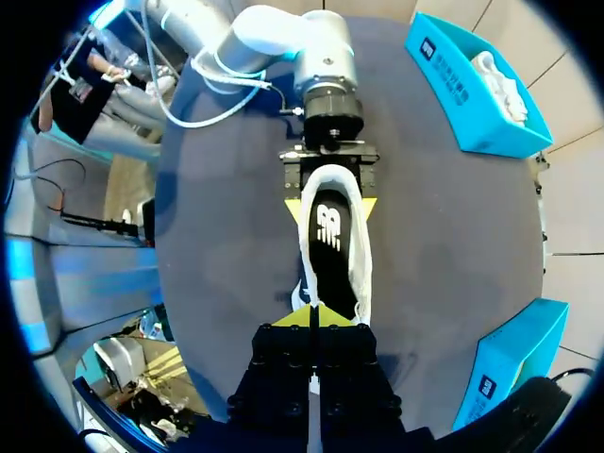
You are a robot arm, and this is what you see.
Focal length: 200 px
which nearer the spot at pixel (153,238) vs the spot at pixel (412,234)	spot at pixel (412,234)
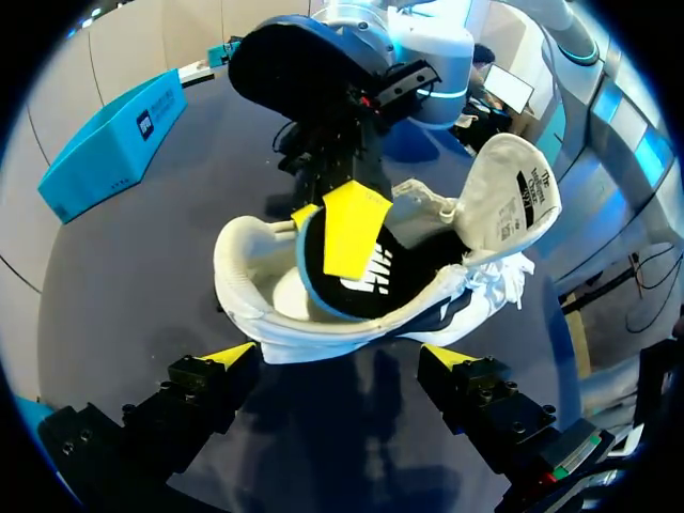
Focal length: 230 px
which nearer the spot at pixel (330,378) vs the spot at pixel (442,312)	spot at pixel (442,312)
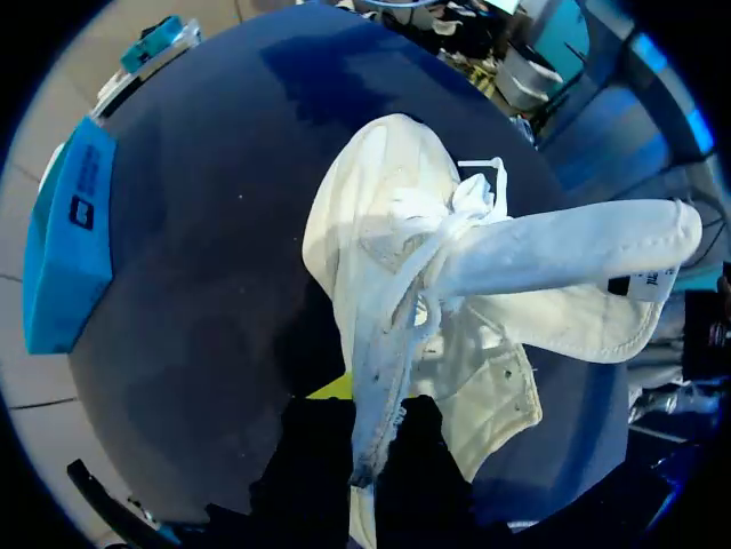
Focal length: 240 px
which nearer the spot at pixel (364,95) vs the spot at pixel (211,255)	spot at pixel (211,255)
